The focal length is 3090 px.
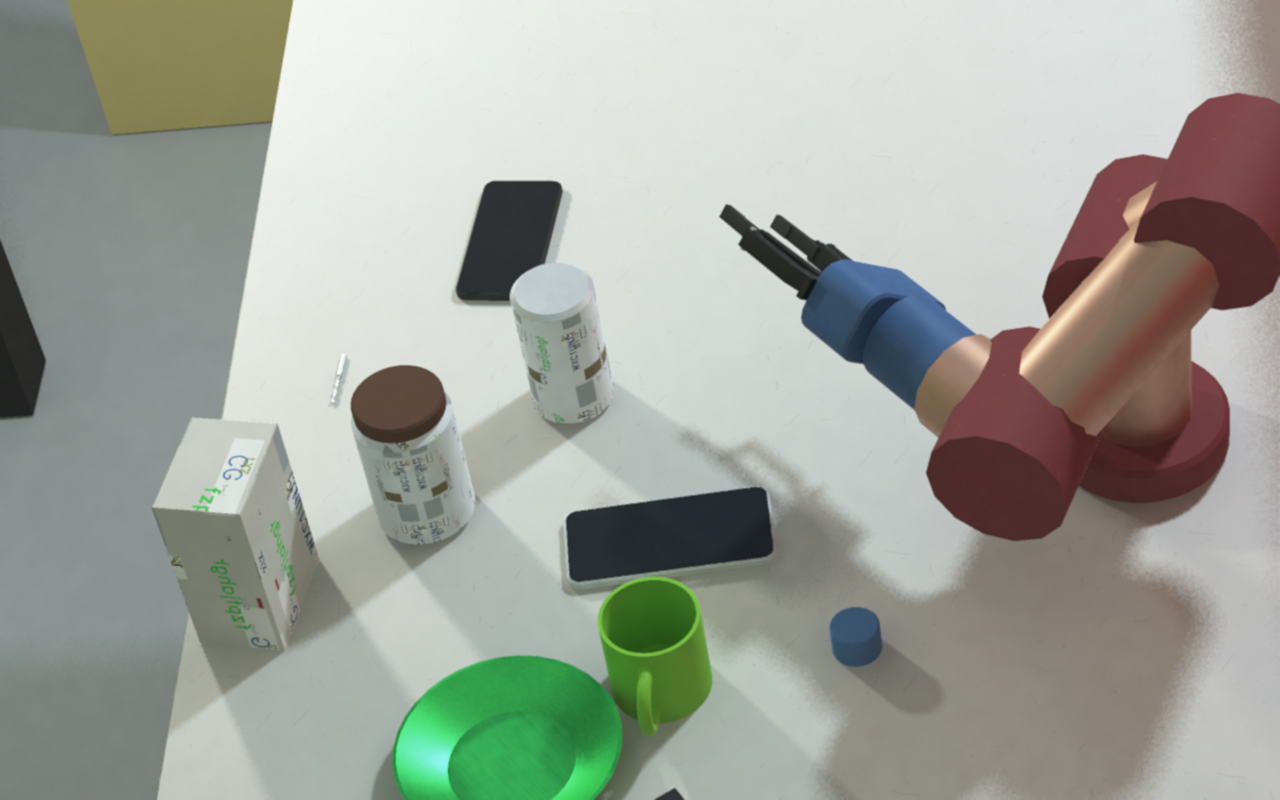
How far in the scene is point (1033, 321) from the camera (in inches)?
97.40

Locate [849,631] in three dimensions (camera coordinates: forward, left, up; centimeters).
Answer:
(223.9, -15.2, -16.8)

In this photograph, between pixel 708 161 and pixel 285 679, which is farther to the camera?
pixel 708 161

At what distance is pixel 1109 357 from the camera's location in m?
2.139

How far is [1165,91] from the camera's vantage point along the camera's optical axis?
264.8 cm

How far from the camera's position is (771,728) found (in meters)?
2.220

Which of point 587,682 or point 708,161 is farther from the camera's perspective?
point 708,161

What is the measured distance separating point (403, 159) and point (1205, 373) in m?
0.758

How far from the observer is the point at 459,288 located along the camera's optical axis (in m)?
2.578

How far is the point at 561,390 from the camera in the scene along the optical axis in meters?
2.429

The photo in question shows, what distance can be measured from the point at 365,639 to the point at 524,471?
198mm

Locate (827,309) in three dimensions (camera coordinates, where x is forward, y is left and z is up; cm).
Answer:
(224.9, -13.7, 6.6)

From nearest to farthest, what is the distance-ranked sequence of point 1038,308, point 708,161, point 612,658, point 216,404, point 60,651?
1. point 612,658
2. point 1038,308
3. point 708,161
4. point 60,651
5. point 216,404

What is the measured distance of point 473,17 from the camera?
9.336 feet

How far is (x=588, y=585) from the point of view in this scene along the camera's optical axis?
2.332 metres

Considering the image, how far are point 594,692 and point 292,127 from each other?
0.754 m

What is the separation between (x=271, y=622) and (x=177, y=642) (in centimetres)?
122.7
